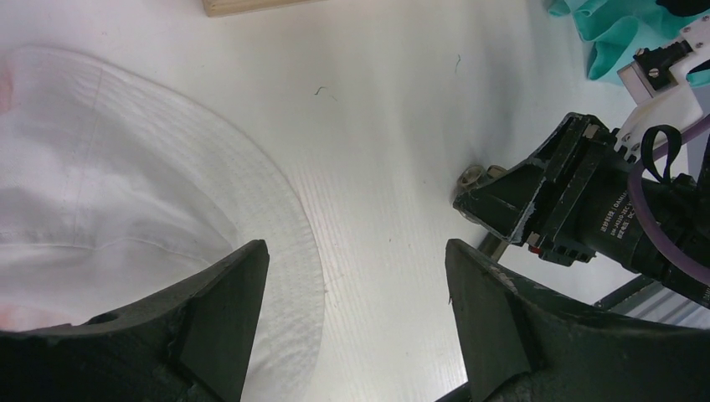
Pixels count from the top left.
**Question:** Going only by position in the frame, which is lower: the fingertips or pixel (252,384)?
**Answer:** pixel (252,384)

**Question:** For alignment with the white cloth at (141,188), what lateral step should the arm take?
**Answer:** left by 0.11 metres

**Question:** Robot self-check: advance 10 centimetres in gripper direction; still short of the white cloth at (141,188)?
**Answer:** no

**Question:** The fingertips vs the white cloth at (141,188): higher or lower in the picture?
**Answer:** lower

